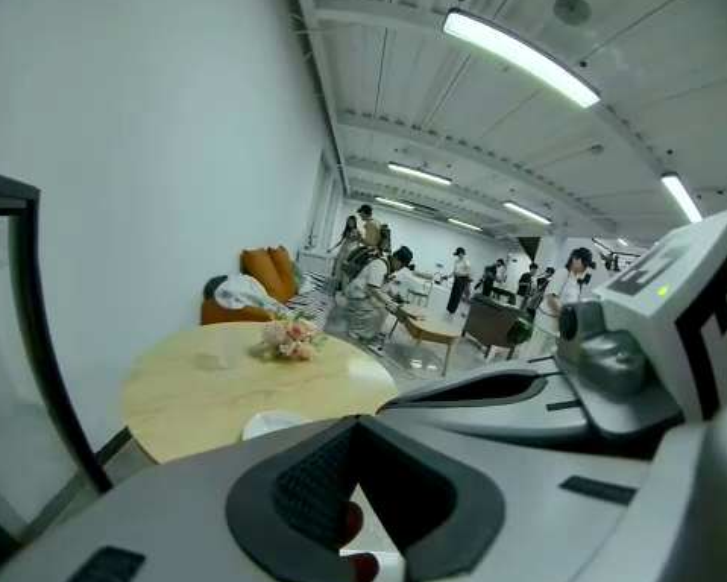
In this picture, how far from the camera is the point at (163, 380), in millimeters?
322mm
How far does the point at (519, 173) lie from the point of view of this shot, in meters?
3.107m
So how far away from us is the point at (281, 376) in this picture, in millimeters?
466mm
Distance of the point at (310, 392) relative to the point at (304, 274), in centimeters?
225.4cm
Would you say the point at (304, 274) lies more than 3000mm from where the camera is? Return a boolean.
false
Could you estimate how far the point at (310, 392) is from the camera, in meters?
0.435m
